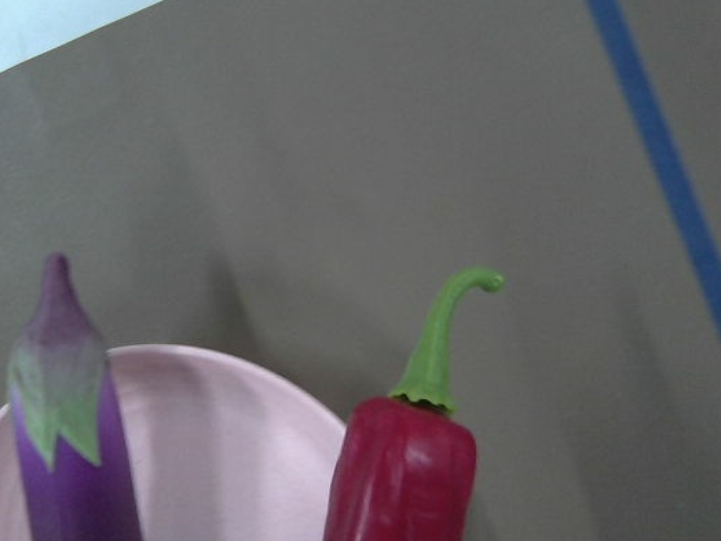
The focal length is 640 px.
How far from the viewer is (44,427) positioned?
0.498 ft

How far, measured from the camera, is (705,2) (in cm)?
22.2

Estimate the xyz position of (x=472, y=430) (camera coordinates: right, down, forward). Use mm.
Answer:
(42, 59, 237)

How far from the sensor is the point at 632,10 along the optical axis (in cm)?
22.7

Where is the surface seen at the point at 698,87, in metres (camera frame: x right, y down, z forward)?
(0.116, -0.063, 0.223)

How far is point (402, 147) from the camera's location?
0.24 metres

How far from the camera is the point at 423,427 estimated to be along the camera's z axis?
133 millimetres

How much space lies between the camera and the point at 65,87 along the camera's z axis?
264 millimetres

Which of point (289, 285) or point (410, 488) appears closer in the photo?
point (410, 488)

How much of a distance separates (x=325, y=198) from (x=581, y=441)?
5.12 inches

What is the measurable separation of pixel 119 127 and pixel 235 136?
0.05 meters

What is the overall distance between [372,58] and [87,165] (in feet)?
0.41

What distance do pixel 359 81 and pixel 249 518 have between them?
0.562ft

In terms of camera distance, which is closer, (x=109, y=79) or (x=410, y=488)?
(x=410, y=488)

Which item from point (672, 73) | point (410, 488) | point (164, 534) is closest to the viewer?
point (410, 488)

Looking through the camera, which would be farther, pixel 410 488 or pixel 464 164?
pixel 464 164

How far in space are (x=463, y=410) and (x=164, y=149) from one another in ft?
0.51

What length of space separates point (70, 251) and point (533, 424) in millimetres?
199

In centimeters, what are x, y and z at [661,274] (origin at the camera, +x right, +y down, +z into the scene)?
(10.6, 0.2, 22.7)

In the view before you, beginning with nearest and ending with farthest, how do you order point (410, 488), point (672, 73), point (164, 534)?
1. point (410, 488)
2. point (672, 73)
3. point (164, 534)

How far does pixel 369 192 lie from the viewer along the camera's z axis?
0.24m

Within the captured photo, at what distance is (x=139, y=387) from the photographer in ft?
0.78

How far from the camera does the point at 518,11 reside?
0.23 metres
